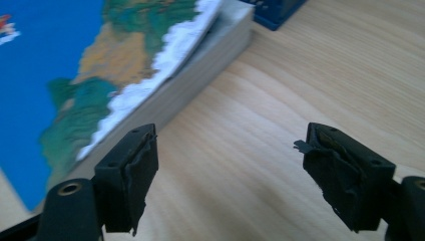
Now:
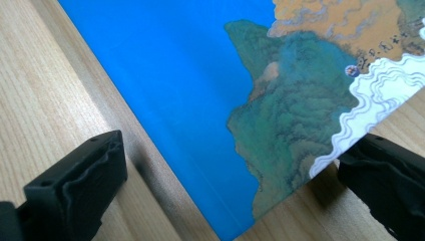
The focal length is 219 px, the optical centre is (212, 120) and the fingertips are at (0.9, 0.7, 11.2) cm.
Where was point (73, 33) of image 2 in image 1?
out of view
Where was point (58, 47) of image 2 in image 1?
out of view
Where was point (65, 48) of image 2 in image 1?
out of view
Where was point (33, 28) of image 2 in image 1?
out of view
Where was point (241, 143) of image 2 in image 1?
[44, 149]
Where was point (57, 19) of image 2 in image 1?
out of view
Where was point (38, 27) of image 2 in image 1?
out of view
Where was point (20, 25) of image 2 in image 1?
out of view
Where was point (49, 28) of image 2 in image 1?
out of view
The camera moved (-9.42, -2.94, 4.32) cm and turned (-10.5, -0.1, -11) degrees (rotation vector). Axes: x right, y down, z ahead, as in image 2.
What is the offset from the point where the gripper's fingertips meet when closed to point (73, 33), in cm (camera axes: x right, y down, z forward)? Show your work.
In image 1: out of view, so can't triangulate
Depth ≈ 12.1 cm
Right of the camera = (x - centre x) × depth / focal length = (73 - 212) × 12.1 / 219 = -7.7 cm
Down from the camera = (y - centre y) × depth / focal length = (33 - 120) × 12.1 / 219 = -4.8 cm
Offset = (right, down, depth) - fingertips = (-7.7, -4.8, 12.1) - (0.9, 0.7, 11.2) = (-8.6, -5.5, 0.9) cm
Is that point where the fingertips would close? no
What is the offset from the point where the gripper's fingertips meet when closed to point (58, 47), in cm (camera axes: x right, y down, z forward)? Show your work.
In image 1: out of view, so can't triangulate
Depth ≈ 11.8 cm
Right of the camera = (x - centre x) × depth / focal length = (58 - 212) × 11.8 / 219 = -8.3 cm
Down from the camera = (y - centre y) × depth / focal length = (47 - 120) × 11.8 / 219 = -3.9 cm
Offset = (right, down, depth) - fingertips = (-8.3, -3.9, 11.8) - (0.9, 0.7, 11.2) = (-9.2, -4.6, 0.6) cm
Is that point where the fingertips would close? no
